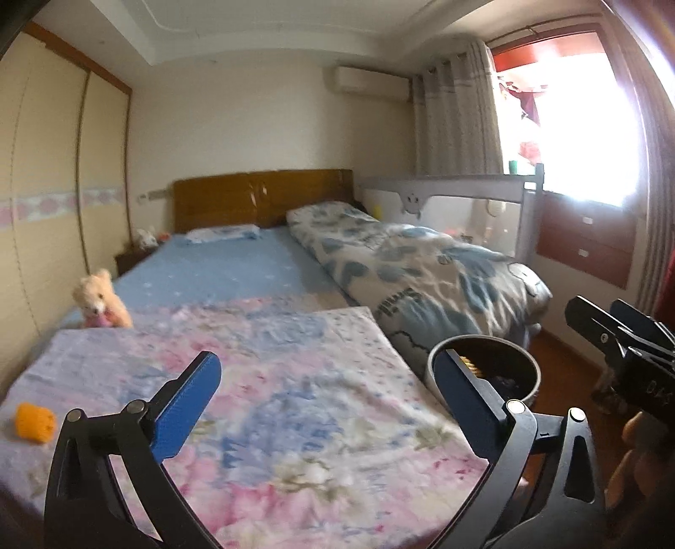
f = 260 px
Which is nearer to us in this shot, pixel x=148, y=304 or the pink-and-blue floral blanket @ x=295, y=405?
the pink-and-blue floral blanket @ x=295, y=405
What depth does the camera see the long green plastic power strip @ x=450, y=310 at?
I can't find the long green plastic power strip in this picture.
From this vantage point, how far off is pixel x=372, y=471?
0.22 meters
